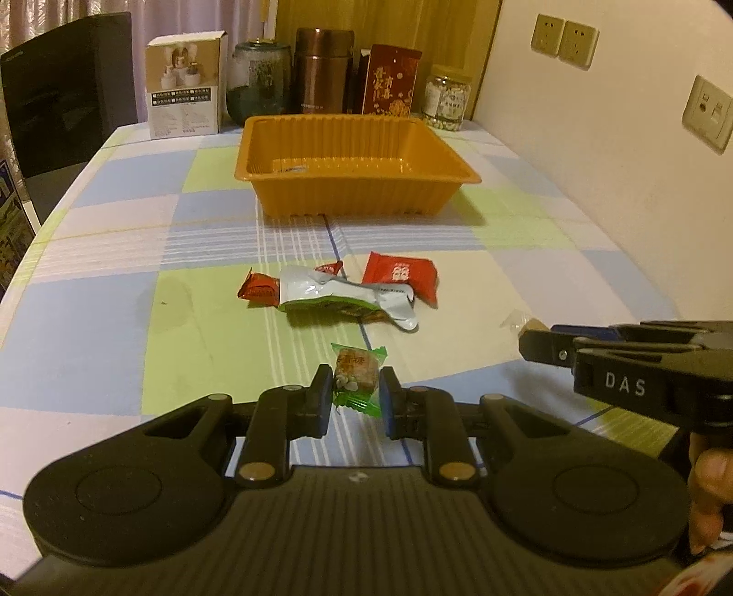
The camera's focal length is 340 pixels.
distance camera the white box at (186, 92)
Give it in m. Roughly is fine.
Around 0.46 m
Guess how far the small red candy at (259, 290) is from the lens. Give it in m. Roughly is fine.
Around 0.27 m
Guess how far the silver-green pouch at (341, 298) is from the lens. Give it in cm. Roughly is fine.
Around 26 cm
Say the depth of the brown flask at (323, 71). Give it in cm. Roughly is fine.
Around 53 cm
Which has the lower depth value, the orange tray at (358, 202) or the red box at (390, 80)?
The orange tray
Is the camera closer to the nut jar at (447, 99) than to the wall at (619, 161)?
Nope
